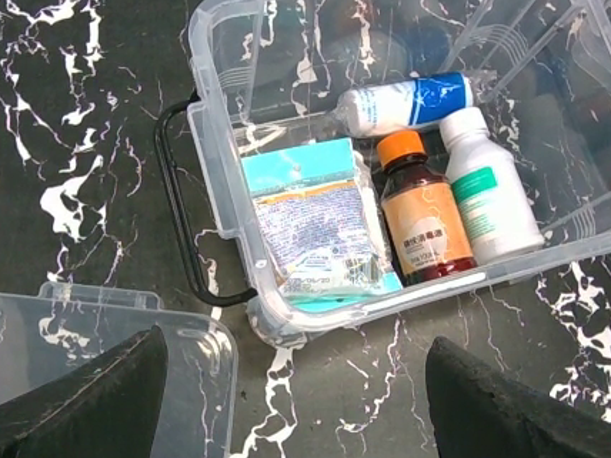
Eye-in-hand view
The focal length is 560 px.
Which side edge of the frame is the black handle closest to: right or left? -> left
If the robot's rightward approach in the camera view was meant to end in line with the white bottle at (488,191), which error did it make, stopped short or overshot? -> stopped short
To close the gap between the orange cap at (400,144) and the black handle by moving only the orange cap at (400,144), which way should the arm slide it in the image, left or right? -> left
